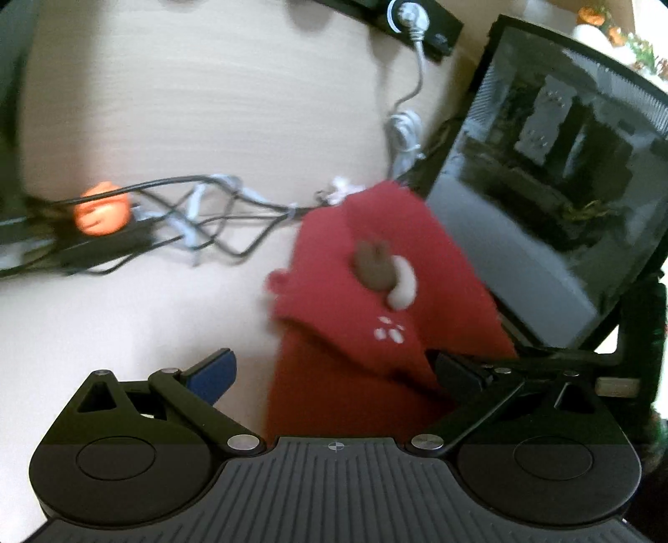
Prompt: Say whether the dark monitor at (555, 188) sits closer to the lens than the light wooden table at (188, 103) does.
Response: No

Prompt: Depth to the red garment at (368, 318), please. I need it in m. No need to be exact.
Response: 0.19 m

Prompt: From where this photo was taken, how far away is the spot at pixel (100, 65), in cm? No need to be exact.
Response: 18 cm

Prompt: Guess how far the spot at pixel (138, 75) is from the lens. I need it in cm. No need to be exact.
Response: 21 cm

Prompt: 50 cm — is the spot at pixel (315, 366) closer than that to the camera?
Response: Yes

